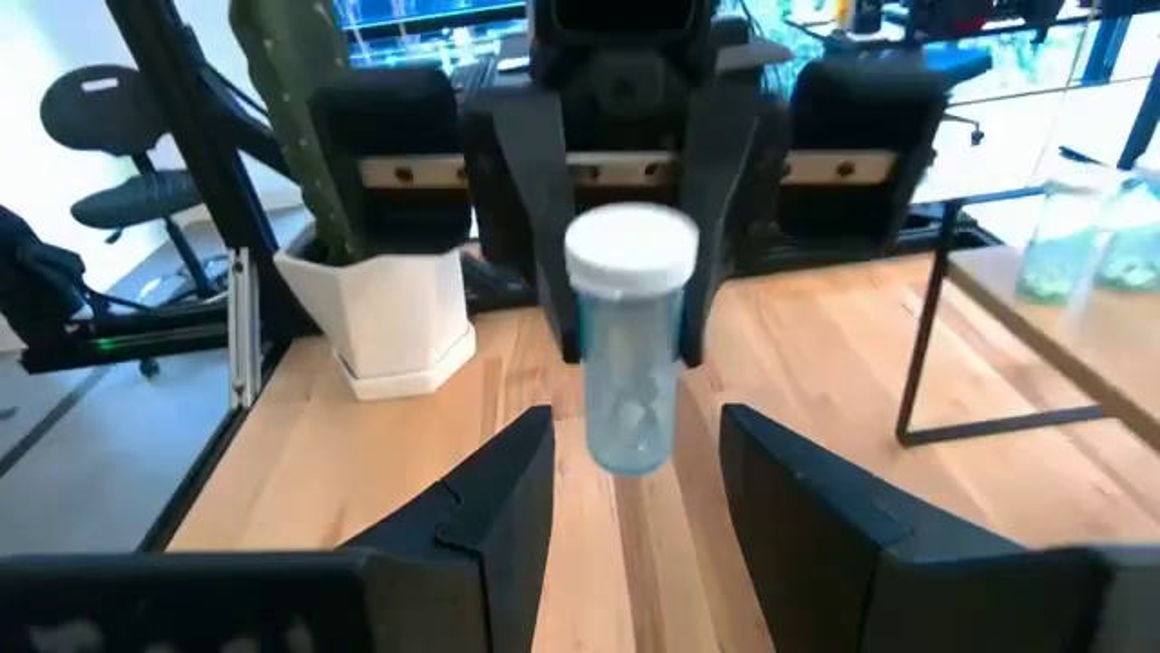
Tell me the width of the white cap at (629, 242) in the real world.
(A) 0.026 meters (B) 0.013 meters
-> A
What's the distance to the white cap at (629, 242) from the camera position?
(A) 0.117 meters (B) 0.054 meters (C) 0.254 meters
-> A
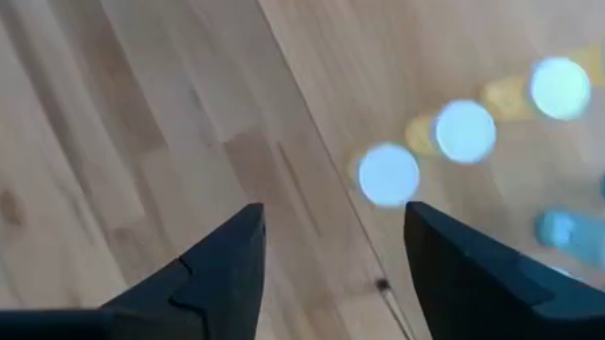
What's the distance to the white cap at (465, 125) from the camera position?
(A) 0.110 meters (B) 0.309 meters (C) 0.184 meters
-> C
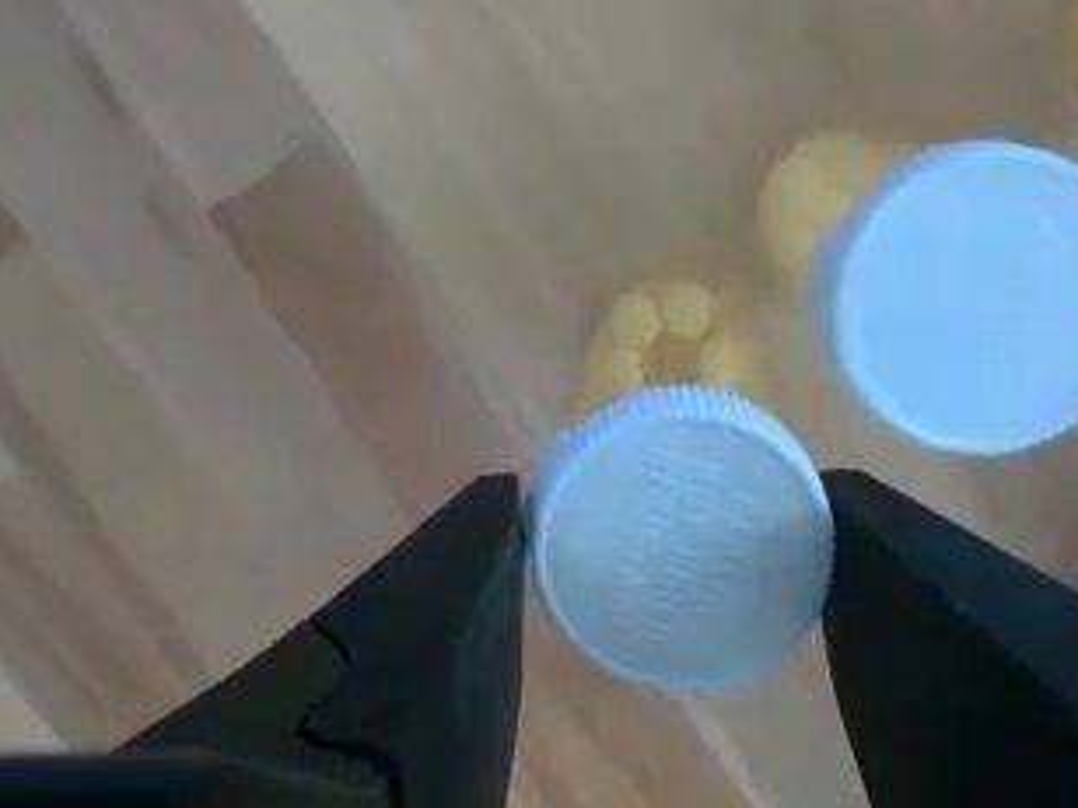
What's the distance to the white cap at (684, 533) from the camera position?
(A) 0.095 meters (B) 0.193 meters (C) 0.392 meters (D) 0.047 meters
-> A
